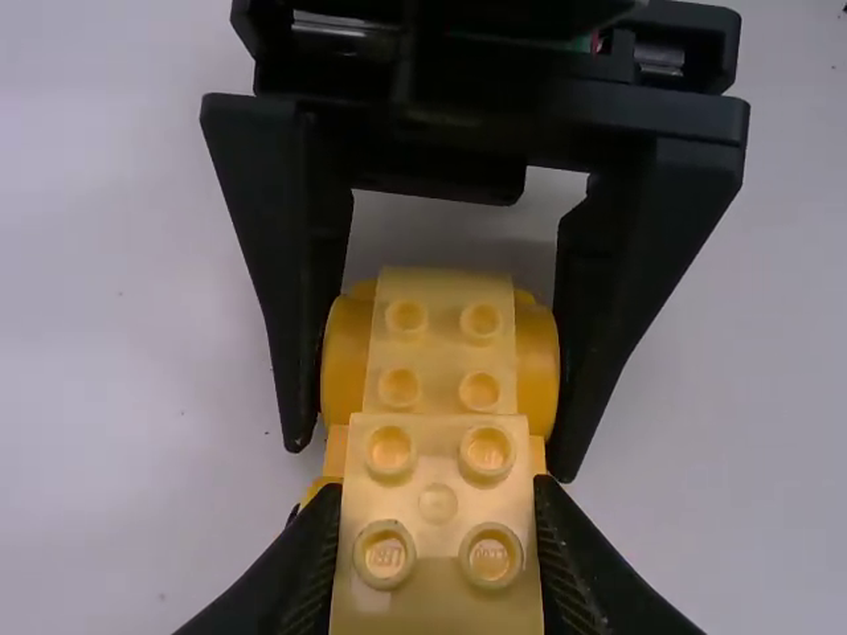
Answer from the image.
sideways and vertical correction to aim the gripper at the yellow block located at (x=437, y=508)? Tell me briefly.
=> Just 0 mm to the left and 10 mm up.
